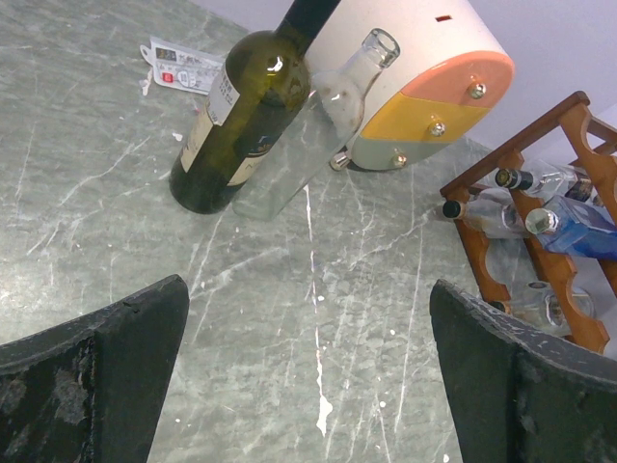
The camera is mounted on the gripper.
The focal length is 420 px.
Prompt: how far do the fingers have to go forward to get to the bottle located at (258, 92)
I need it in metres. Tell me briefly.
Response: Still 0.214 metres.

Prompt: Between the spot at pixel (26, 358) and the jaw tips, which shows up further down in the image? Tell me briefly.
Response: The spot at pixel (26, 358) is further down in the image.

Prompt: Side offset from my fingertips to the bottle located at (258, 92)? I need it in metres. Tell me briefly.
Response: Around 0.048 metres to the left.

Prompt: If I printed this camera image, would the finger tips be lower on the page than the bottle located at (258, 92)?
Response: Yes.

